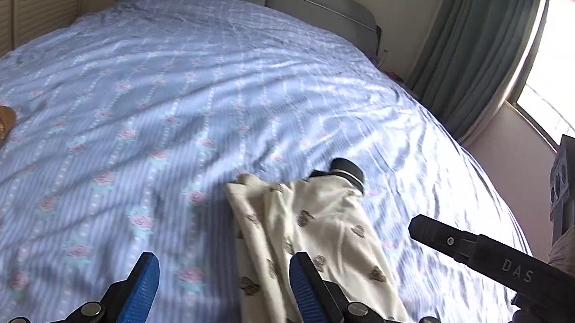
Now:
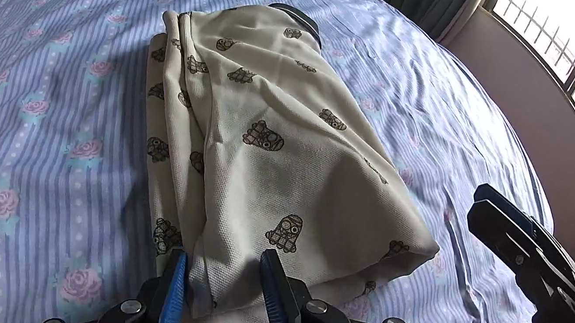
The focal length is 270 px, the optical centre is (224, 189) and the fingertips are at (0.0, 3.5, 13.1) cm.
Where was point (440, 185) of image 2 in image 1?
[433, 307]
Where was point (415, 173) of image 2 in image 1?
[414, 301]
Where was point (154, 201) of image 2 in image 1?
out of view
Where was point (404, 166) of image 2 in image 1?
[406, 296]
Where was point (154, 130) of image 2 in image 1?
[244, 269]
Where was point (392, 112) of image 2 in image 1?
[406, 248]
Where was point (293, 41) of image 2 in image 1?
[345, 200]
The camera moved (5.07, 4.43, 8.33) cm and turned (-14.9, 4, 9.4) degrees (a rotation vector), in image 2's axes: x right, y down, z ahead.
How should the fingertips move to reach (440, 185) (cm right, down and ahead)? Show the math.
Same point in image 1: (433, 307)
Lens distortion: too large to triangulate
Estimated depth ≈ 21.5 cm
Right of the camera ≈ 22.7 cm
Down from the camera ≈ -0.4 cm
From the fingertips = (right, down, depth) − fingertips = (22.7, -0.4, 21.5) − (0.0, 3.5, 13.1) = (22.7, -3.9, 8.4) cm
Would closing now pinch that exact spot? no
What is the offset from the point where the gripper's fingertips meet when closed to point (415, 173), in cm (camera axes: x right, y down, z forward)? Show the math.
Same point in image 1: (414, 301)
Lens distortion: too large to triangulate
Estimated depth ≈ 21.1 cm
Right of the camera ≈ 18.4 cm
Down from the camera ≈ -1.5 cm
From the fingertips = (right, down, depth) − fingertips = (18.4, -1.5, 21.1) − (0.0, 3.5, 13.1) = (18.4, -5.0, 8.0) cm
Would closing now pinch that exact spot? no
